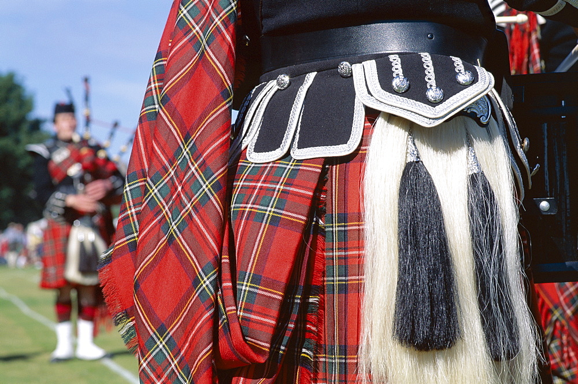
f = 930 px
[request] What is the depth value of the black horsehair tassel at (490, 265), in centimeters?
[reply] 126.9cm.
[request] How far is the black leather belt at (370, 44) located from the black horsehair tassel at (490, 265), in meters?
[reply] 0.366m.
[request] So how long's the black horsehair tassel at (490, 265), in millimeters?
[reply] 292mm.
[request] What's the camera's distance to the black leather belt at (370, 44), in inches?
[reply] 53.8in.
